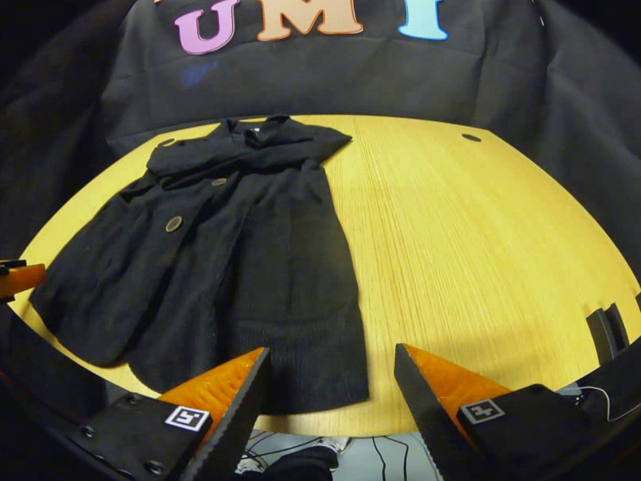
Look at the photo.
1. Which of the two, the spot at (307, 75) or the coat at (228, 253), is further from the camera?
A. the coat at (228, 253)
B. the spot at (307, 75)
B.
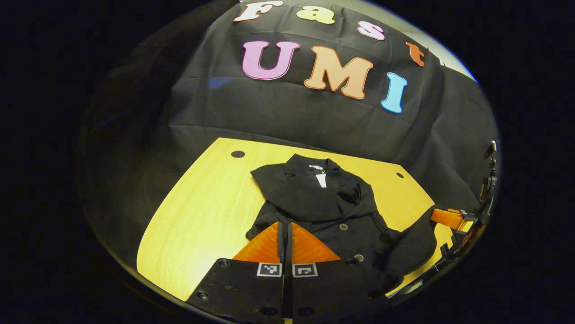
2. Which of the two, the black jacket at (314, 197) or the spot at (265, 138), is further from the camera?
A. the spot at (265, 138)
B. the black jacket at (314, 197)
A.
